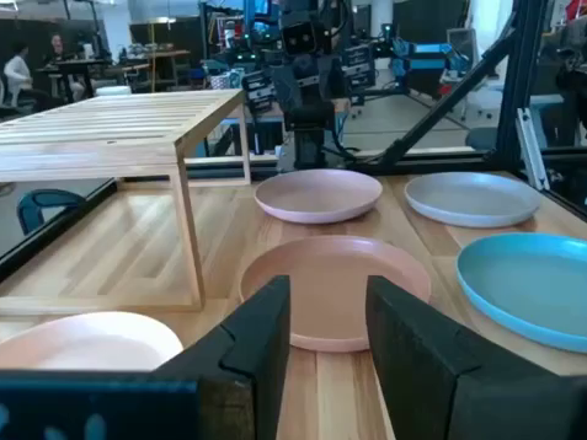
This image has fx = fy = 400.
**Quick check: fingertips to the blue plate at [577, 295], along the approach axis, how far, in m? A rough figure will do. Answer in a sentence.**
The remaining forward travel before the fingers are even with the blue plate at [577, 295] is 0.24 m.

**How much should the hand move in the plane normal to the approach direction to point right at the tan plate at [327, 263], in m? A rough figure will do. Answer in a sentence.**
It's 0.02 m to the right and 0.14 m down in the gripper's frame.

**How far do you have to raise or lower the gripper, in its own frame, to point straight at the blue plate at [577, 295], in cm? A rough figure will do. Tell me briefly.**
Move the gripper 14 cm down.

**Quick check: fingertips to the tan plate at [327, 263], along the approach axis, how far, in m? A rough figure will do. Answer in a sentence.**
The remaining forward travel before the fingers are even with the tan plate at [327, 263] is 0.32 m.

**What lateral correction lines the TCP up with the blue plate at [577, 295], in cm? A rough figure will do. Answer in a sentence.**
With respect to the gripper tips, the lateral displacement of the blue plate at [577, 295] is 26 cm to the right.

